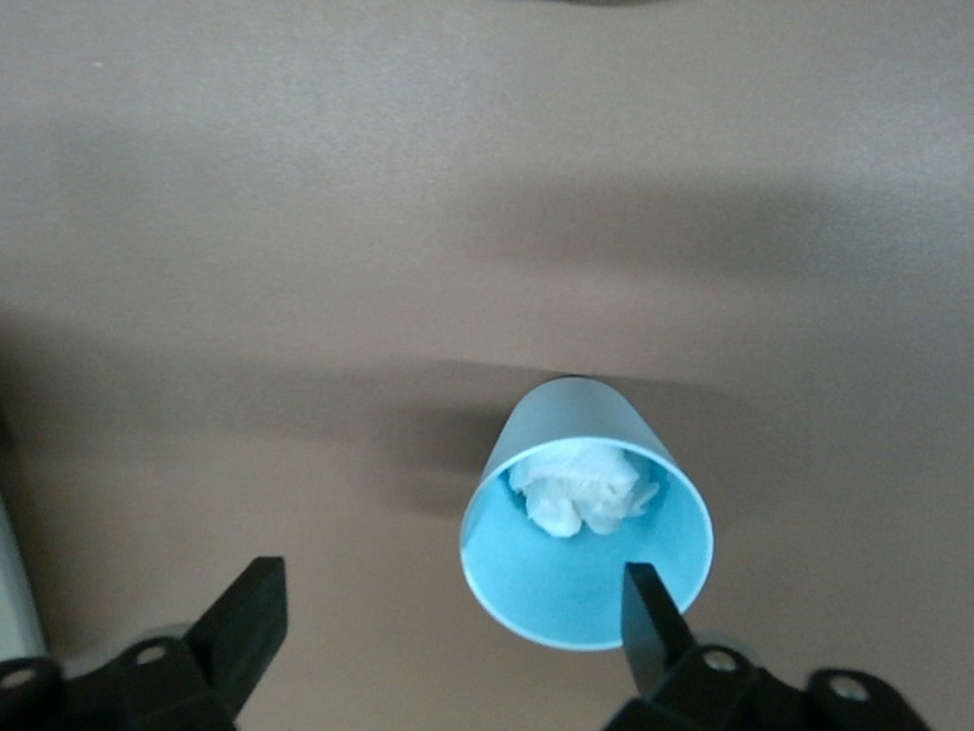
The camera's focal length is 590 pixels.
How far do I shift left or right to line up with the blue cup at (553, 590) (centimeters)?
Right by 3.2 cm.

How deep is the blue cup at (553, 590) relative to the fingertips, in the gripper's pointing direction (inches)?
1.7 in.

